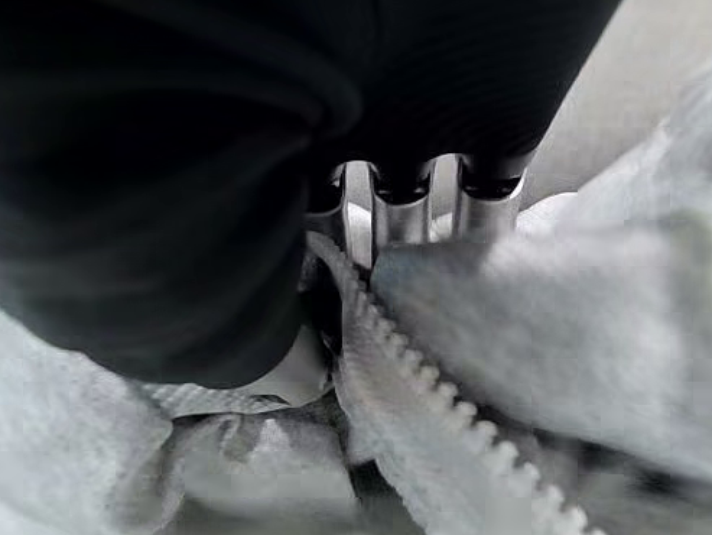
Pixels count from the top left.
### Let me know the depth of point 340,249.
Looks like 0.104 m.

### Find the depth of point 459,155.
0.095 m from the camera.

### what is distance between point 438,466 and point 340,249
I get 0.051 m.

